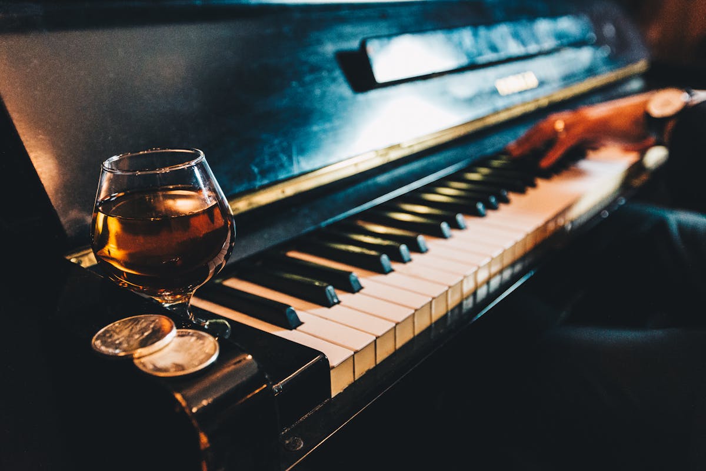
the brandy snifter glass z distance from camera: 43.3cm
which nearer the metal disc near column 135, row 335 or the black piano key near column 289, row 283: the metal disc
